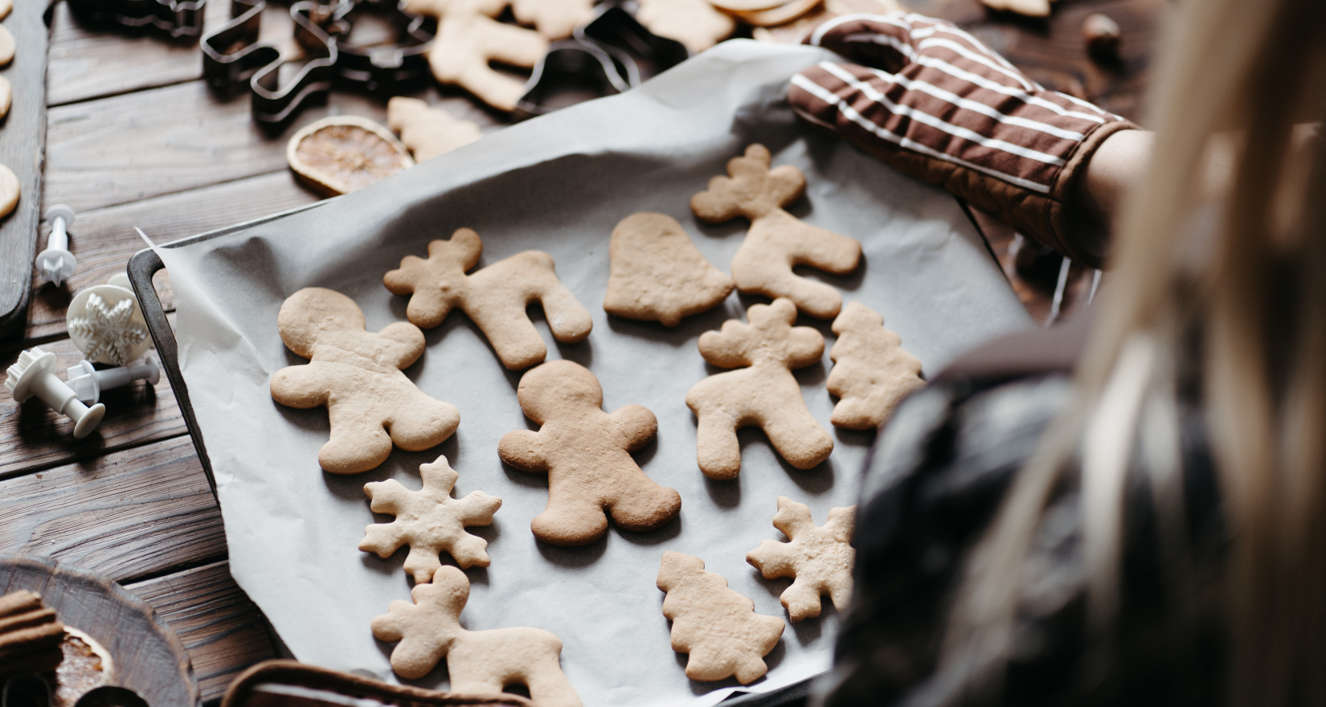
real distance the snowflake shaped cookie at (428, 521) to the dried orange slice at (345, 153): 0.24 m.
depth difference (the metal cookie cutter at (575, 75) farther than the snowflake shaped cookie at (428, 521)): 0.20 m.
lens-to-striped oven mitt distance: 0.59 m.
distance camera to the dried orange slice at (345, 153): 0.64 m.
